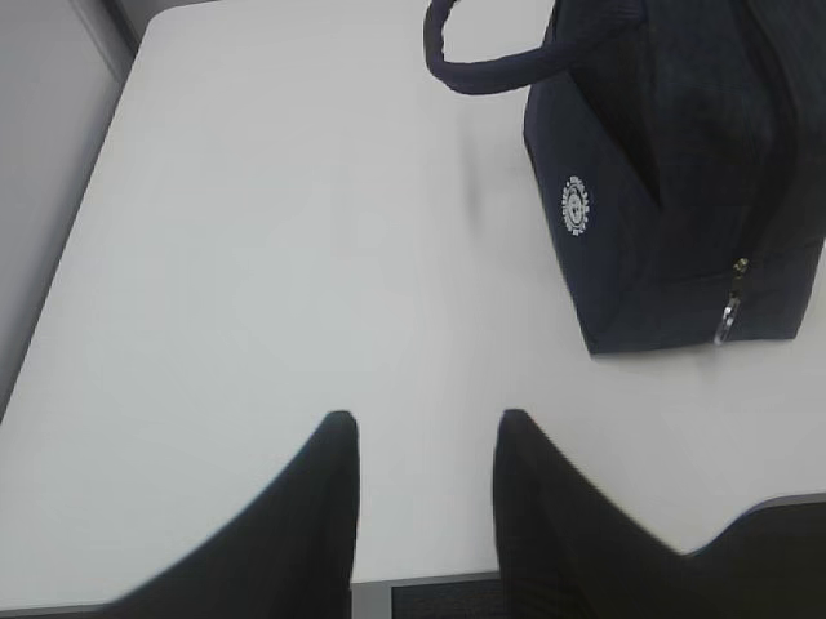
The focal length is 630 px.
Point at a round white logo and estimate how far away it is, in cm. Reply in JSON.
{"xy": [574, 196], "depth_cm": 38.0}
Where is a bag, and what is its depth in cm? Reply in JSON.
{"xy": [675, 115], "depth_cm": 26.9}
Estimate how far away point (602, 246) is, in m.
0.353
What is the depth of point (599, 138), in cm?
33.4
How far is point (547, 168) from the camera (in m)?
0.422
